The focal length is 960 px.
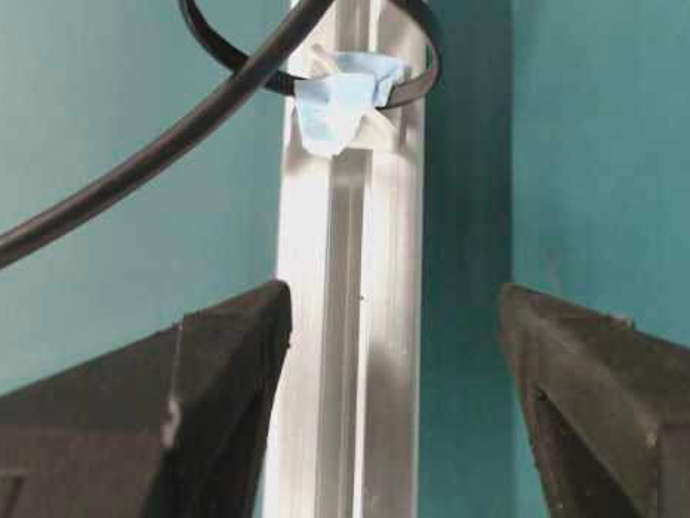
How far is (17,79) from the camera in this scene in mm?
238

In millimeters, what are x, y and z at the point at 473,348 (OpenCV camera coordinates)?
(28, 20, 213)

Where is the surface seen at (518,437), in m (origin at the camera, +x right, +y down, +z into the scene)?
(0.038, 0.039, 0.207)

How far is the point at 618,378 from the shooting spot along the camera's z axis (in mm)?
107

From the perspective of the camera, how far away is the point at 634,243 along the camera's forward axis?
217 millimetres

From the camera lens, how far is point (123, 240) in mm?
225

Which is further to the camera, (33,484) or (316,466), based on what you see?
(316,466)

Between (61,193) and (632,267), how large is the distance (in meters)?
0.134

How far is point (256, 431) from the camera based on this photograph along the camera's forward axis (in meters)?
0.128

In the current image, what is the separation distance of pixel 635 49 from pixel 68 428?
17.9 centimetres

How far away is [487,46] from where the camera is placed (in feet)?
0.760

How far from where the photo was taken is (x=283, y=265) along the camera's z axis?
0.204m

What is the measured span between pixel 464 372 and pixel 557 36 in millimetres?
85

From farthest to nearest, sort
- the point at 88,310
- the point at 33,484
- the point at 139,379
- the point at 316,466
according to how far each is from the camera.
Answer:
the point at 88,310 → the point at 316,466 → the point at 139,379 → the point at 33,484

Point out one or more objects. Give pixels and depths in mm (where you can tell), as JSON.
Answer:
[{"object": "wire", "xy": [122, 185]}, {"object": "bar", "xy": [344, 392], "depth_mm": 195}, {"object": "pale-blue fitting", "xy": [336, 104], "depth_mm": 192}]

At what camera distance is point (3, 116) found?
236mm

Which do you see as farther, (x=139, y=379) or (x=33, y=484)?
(x=139, y=379)

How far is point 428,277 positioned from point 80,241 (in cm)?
8.1
